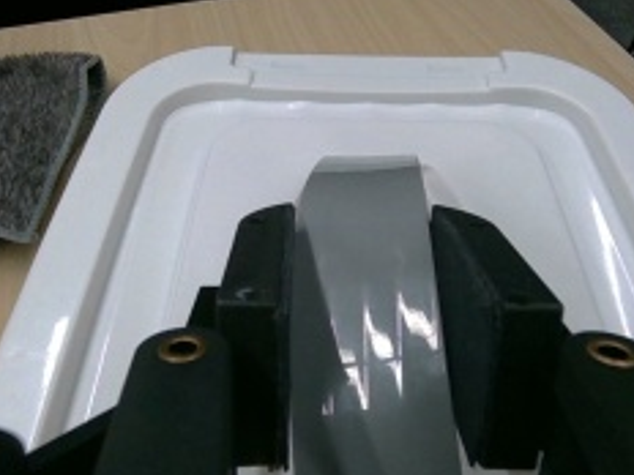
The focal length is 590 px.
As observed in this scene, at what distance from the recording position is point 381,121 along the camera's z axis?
7.45 inches

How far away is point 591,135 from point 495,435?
130mm

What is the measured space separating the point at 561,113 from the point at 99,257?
5.73 inches

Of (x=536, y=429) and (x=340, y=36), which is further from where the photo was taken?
(x=340, y=36)

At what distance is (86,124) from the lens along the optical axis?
1.181 ft

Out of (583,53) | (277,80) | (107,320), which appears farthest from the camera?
(583,53)

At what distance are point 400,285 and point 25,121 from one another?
30.2cm

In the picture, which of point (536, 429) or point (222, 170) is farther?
point (222, 170)

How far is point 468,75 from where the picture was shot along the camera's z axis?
19.9 cm

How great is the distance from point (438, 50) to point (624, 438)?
414mm

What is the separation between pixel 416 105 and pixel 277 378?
13.8cm

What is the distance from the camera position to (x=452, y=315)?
0.089 m

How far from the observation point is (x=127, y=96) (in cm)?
18.6

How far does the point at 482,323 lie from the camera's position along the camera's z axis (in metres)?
0.078

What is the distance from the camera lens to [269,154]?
176 millimetres

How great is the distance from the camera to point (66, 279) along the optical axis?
0.430 feet

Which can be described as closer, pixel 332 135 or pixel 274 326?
pixel 274 326

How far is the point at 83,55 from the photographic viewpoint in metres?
0.372

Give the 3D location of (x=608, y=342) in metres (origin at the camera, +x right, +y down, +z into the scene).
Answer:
(0.035, 0.013, 0.073)

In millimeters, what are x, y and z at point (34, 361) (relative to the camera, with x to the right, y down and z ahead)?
(-53, 23, 110)

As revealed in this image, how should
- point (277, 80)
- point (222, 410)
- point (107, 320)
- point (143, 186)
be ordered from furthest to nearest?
point (277, 80)
point (143, 186)
point (107, 320)
point (222, 410)

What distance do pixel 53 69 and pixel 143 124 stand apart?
0.754ft

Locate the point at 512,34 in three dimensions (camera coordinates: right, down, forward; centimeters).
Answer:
(15.0, -15.7, 45.2)
